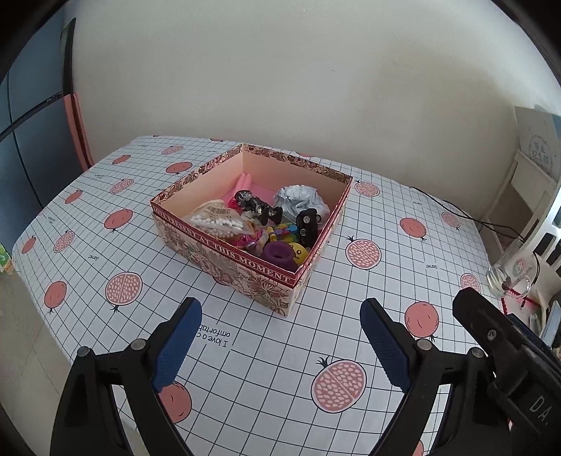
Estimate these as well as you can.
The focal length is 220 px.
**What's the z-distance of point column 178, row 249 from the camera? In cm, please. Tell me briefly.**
The estimated depth of point column 178, row 249 from the camera is 29.9 cm.

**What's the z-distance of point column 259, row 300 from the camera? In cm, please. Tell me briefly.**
The estimated depth of point column 259, row 300 from the camera is 26.6 cm.

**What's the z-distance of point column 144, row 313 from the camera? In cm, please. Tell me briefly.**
The estimated depth of point column 144, row 313 from the camera is 24.1 cm.

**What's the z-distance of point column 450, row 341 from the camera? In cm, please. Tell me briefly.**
The estimated depth of point column 450, row 341 from the camera is 23.2 cm.

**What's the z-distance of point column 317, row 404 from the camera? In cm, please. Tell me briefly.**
The estimated depth of point column 317, row 404 from the camera is 18.7 cm.

